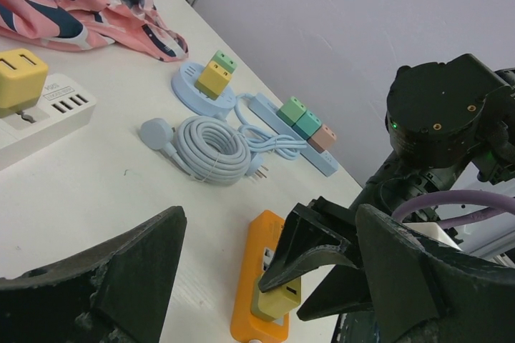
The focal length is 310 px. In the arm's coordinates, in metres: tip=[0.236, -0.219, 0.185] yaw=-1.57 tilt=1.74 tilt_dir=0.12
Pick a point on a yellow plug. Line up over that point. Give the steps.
Yellow plug: pixel (16, 71)
Spot straight below the gripper: (135, 342)
Gap right in the picture ≈ -0.169 m
Gap up in the picture ≈ 0.125 m
Picture right, in the arm's axes = (cos(yaw), sin(yaw)) = (cos(-1.57), sin(-1.57)) = (0.001, -1.000)
Picture up, in the arm's axes = (-sin(yaw), cos(yaw)) = (1.000, 0.001)
Move = gap right × picture right + gap up × picture up = -0.169 × (0.001, -1.000) + 0.125 × (1.000, 0.001) = (0.125, 0.169) m
Target = tip + move = (0.236, -0.219) + (0.125, 0.169) = (0.361, -0.050) m
Length of the move = √(0.125² + 0.169²) = 0.210 m
Lined up before moving (within 0.02 m)? 0.210 ≥ 0.02, so no
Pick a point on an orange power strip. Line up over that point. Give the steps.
Orange power strip: pixel (249, 329)
Spot straight below the gripper: (135, 342)
Gap right in the picture ≈ 0.090 m
Gap up in the picture ≈ 0.025 m
Picture right, in the arm's axes = (cos(yaw), sin(yaw)) = (cos(-1.57), sin(-1.57)) = (0.001, -1.000)
Picture up, in the arm's axes = (-sin(yaw), cos(yaw)) = (1.000, 0.001)
Move = gap right × picture right + gap up × picture up = 0.090 × (0.001, -1.000) + 0.025 × (1.000, 0.001) = (0.025, -0.090) m
Target = tip + move = (0.236, -0.219) + (0.025, -0.090) = (0.261, -0.309) m
Length of the move = √(0.025² + (-0.090)²) = 0.093 m
Lined up before moving (within 0.02 m)? 0.093 ≥ 0.02, so no
